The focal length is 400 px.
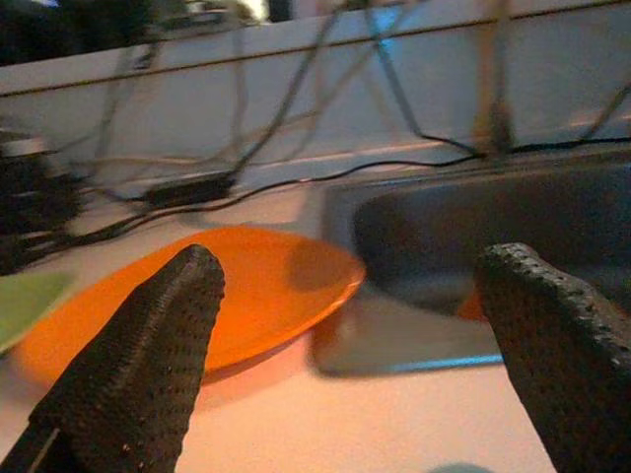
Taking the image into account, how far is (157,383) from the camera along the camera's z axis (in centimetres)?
6.7

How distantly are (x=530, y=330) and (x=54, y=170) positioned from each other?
0.72 meters

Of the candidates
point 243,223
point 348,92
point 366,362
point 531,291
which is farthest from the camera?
point 348,92

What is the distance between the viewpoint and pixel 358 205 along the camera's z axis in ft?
1.75

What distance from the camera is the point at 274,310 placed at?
29.4 centimetres

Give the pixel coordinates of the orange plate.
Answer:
(227,296)

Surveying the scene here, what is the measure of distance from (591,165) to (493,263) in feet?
1.95

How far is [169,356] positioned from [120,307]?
0.045 feet

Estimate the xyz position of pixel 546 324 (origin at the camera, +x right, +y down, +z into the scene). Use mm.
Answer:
(42, 16, 73)

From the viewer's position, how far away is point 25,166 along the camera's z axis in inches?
23.22

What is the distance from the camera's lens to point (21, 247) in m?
0.48

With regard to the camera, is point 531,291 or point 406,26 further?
point 406,26

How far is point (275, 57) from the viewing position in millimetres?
585

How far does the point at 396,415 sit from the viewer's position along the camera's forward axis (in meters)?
0.20

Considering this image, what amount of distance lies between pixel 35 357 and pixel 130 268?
0.14 m

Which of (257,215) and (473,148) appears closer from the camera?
(257,215)

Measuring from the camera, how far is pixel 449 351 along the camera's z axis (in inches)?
9.30

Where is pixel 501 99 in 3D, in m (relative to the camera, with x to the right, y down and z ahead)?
(0.260, -0.195, 0.566)
